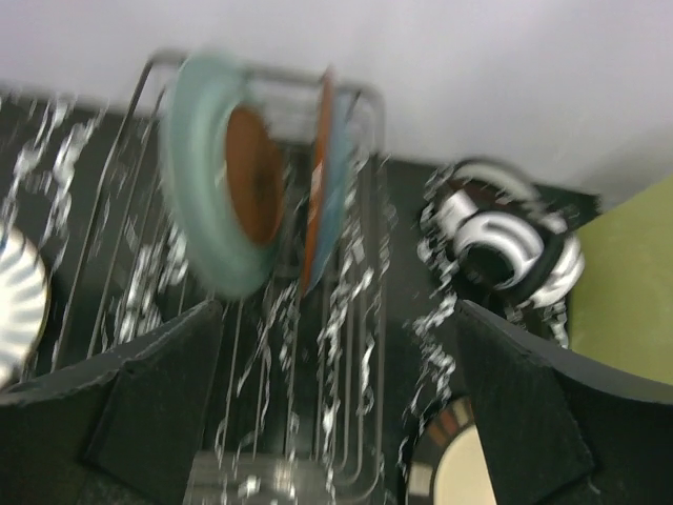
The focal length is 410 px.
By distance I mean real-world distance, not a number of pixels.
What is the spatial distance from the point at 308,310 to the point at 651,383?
408 millimetres

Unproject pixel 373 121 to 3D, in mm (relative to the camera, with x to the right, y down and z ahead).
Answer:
(41, -167, 508)

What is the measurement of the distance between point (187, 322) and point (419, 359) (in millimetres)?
390

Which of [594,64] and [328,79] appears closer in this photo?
[328,79]

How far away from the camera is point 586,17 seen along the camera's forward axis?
0.362 m

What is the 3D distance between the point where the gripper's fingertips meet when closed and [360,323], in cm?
33.3

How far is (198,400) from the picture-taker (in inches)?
4.89

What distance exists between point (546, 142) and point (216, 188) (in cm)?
42.6

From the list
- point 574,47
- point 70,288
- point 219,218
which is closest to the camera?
point 219,218

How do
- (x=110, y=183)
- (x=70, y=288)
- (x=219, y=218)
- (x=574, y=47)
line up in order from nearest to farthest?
(x=219, y=218), (x=574, y=47), (x=70, y=288), (x=110, y=183)

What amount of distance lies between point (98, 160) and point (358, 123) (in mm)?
317

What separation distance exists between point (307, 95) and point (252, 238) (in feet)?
0.694

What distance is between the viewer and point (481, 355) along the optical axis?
120mm

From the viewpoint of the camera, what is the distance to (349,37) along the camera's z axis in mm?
402

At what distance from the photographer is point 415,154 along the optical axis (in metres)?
0.566

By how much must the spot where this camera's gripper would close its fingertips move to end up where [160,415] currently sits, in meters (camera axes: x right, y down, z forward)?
(-0.042, 0.019, -0.050)

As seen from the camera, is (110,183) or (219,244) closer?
(219,244)

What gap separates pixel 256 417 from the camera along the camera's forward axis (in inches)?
16.57

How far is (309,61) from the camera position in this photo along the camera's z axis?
434 mm

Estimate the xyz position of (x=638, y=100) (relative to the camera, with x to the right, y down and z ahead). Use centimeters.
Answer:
(32.6, -17.1, 44.6)

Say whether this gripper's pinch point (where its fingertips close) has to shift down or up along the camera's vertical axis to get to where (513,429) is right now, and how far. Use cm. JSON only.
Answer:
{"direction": "down", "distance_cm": 2.2}

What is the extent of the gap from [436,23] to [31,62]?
45.1cm

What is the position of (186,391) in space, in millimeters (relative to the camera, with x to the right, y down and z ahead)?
(-44, 38, 116)

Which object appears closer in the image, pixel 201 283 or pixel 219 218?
pixel 219 218

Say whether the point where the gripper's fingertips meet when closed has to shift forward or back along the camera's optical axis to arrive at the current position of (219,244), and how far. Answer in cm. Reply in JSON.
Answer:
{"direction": "forward", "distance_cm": 16.7}

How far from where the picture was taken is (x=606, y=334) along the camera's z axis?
468mm

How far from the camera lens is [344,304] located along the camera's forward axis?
1.579 feet
